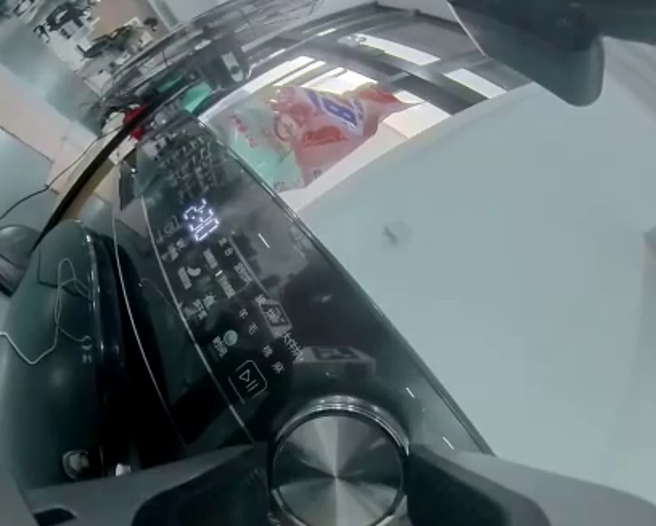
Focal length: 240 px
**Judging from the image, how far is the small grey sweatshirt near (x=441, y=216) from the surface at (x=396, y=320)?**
not visible

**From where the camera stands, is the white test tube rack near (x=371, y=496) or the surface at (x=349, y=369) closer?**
not in view

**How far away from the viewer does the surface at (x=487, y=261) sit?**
951 mm

